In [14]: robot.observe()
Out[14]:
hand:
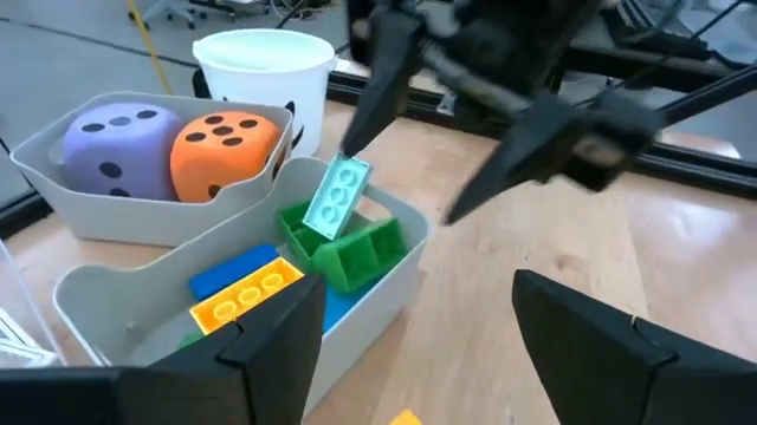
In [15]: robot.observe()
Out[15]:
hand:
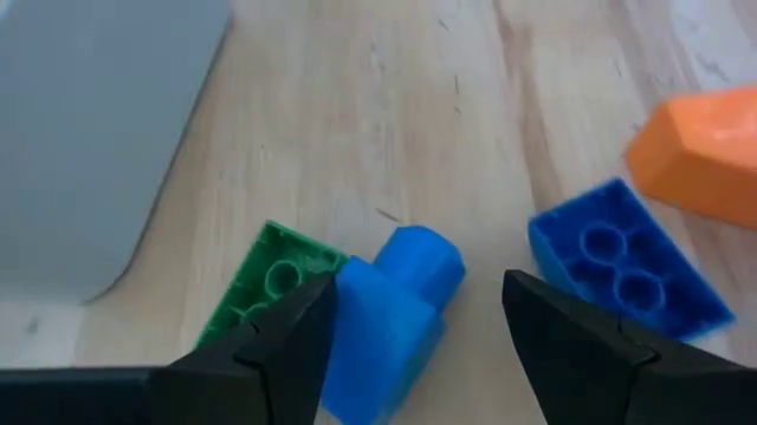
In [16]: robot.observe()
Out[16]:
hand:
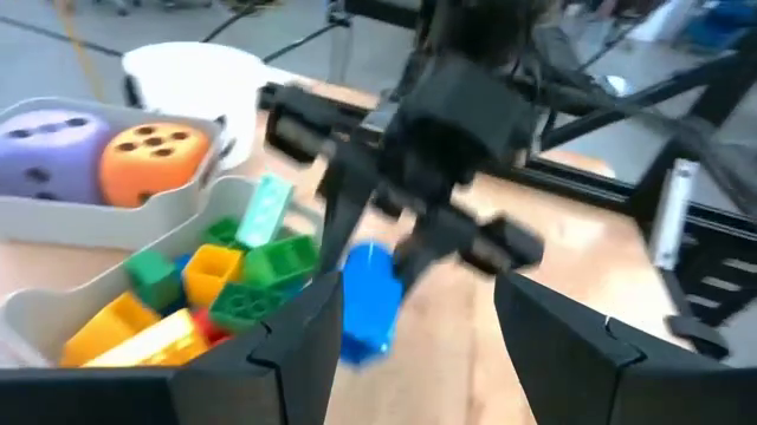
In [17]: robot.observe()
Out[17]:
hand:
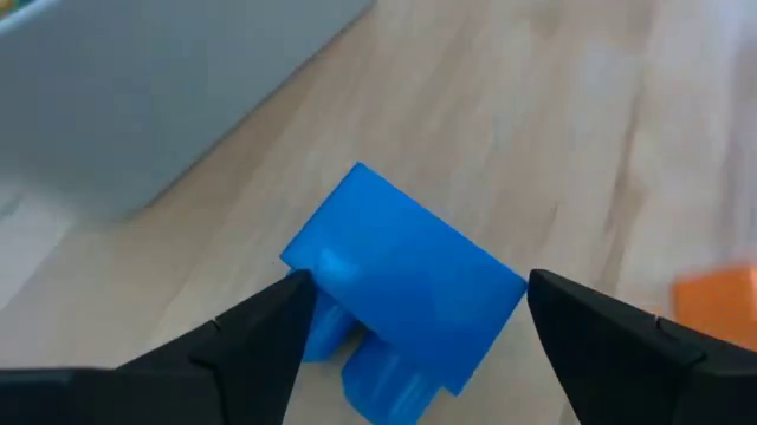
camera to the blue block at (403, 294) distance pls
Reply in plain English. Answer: In this image, the depth of the blue block at (403, 294) is roughly 0.108 metres.
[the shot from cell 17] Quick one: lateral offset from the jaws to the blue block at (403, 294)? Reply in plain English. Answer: Lining my fingers up with the blue block at (403, 294) takes a sideways move of 0.004 metres left.
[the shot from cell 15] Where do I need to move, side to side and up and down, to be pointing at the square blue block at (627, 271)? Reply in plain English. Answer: Getting the TCP in line with the square blue block at (627, 271) takes 0.062 metres right and 0.002 metres up.
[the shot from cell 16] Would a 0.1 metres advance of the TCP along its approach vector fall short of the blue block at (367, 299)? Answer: no
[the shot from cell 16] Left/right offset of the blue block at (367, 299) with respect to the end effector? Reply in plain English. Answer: Lining my fingers up with the blue block at (367, 299) takes a sideways move of 0.017 metres left.
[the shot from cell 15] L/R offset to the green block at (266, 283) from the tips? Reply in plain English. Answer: The left/right gap between the gripper fingers and the green block at (266, 283) measures 0.048 metres left.
